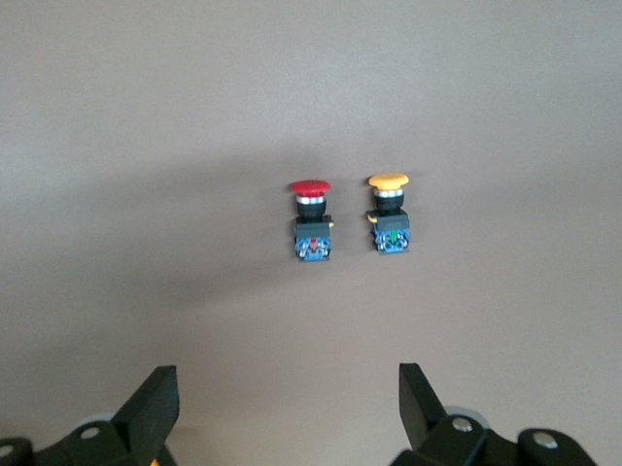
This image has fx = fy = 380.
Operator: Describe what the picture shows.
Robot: Two push-button switches with blue bases, one capped in red and the other in yellow, lie side by side on a plain grey surface, with the black fingers of a gripper at the bottom edge.
Operator: The spot at pixel [492, 425] is less than 970 mm from camera, true?
Robot: Yes
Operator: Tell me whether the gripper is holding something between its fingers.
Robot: No, there is nothing between the gripper's fingers.
